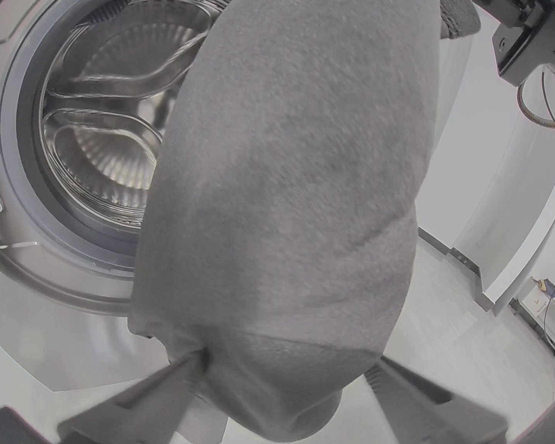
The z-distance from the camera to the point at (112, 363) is 230 mm.
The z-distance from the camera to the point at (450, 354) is 595 mm.
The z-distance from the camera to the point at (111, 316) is 196 mm.
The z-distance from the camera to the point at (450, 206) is 1727 mm.
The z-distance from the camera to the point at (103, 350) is 209 mm.
